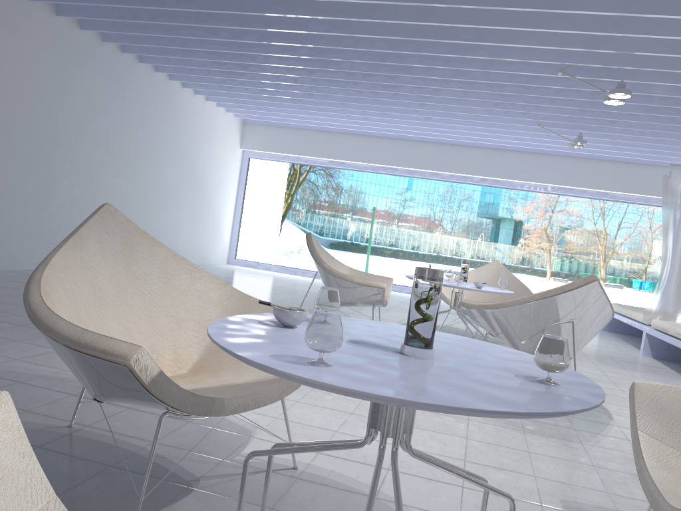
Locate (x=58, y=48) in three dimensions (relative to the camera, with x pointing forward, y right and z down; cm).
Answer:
(573, -274, -201)

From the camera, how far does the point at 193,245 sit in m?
9.01

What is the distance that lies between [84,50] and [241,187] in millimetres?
4359

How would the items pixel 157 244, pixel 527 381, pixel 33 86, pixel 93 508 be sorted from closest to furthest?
1. pixel 527 381
2. pixel 93 508
3. pixel 157 244
4. pixel 33 86

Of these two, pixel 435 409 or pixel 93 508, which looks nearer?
pixel 435 409

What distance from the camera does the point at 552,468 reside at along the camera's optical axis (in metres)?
2.25

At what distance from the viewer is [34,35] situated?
17.8 feet

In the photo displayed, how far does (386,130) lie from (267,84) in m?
2.41

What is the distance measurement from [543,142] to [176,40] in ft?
16.6

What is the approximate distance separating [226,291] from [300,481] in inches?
27.4

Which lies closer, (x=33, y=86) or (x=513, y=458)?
(x=513, y=458)

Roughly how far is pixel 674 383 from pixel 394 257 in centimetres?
690

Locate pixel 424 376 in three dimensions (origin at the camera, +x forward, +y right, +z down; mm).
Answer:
(1044, 149, 215)

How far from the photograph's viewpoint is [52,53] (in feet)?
18.6

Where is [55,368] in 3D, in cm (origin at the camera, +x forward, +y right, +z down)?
(260, -126, 50)

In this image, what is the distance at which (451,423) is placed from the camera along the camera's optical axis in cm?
265

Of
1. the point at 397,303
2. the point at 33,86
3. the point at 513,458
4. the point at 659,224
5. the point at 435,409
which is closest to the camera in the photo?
the point at 435,409

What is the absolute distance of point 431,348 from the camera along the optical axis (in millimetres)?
1228

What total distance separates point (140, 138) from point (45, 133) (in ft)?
5.27

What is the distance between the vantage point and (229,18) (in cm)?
522

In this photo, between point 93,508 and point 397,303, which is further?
point 397,303

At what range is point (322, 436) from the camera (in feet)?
7.32

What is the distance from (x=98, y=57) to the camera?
6305 mm
